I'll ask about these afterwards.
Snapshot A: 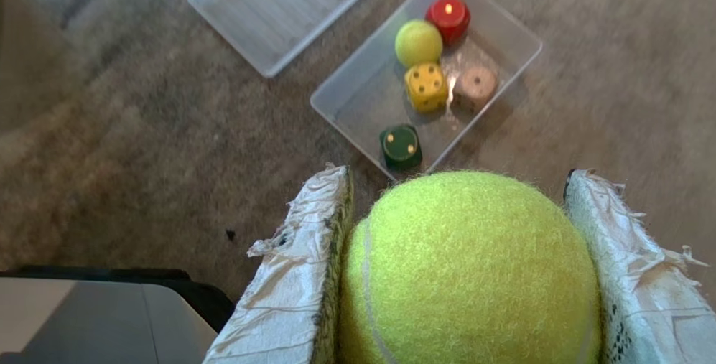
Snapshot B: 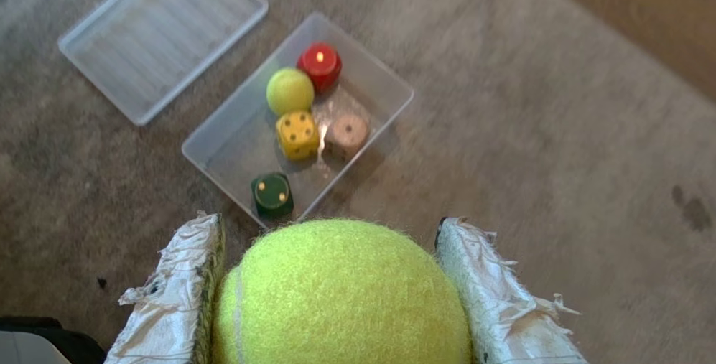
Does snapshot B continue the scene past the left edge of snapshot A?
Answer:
No
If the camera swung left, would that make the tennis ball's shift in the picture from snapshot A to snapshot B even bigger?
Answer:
No
